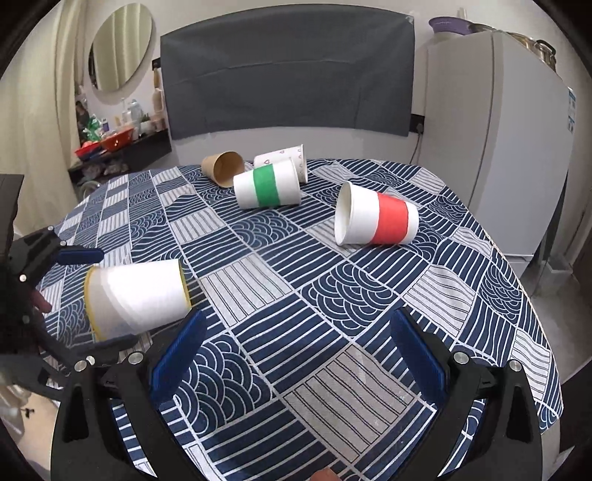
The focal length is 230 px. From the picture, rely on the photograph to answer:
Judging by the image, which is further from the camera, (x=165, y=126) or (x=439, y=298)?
(x=165, y=126)

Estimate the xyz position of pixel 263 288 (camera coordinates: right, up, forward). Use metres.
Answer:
(-0.031, -0.042, 0.223)

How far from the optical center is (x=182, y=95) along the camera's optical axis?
82.4 cm

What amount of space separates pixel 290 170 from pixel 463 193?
2.000ft

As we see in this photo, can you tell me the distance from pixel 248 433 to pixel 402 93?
1.119 meters

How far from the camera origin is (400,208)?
23.9 cm

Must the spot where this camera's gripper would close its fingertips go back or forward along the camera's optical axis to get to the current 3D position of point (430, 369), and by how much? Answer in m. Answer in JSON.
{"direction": "back", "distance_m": 0.064}

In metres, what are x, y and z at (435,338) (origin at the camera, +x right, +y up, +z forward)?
(0.058, -0.038, 0.076)

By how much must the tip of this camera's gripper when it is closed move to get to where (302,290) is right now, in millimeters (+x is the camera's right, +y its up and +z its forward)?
(6, -7, 93)

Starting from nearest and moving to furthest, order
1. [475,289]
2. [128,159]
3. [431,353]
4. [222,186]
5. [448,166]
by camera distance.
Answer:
[431,353] → [475,289] → [222,186] → [448,166] → [128,159]

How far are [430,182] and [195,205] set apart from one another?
0.471m

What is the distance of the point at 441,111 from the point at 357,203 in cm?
80.3

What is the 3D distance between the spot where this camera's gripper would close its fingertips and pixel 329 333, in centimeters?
7.1

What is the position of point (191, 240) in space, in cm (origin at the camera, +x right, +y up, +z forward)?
(-14.2, 0.9, 28.9)

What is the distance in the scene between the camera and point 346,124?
86.8cm

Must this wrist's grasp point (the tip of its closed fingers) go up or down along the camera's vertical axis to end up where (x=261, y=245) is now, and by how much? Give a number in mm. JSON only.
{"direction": "up", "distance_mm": 38}

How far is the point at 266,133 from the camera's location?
0.932 metres

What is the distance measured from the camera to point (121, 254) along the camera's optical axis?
26.6 cm

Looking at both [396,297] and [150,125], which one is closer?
[396,297]

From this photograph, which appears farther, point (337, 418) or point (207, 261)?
point (207, 261)

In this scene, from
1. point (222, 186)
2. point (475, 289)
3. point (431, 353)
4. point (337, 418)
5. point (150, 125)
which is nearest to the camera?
point (431, 353)

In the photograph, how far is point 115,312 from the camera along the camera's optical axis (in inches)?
5.21

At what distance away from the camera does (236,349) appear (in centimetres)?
17.1

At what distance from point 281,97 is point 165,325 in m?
0.957

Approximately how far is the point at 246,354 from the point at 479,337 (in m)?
0.221

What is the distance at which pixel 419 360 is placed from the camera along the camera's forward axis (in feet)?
0.244

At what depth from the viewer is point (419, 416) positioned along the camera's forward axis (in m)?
0.115
